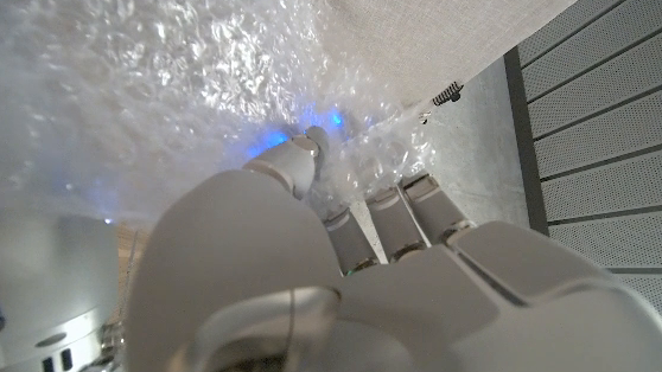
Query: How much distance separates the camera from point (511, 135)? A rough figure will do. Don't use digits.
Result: one thousand three hundred sixty-four millimetres
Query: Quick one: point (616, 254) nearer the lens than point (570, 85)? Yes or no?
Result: yes
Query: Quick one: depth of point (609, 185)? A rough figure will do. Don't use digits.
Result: one thousand twenty-eight millimetres
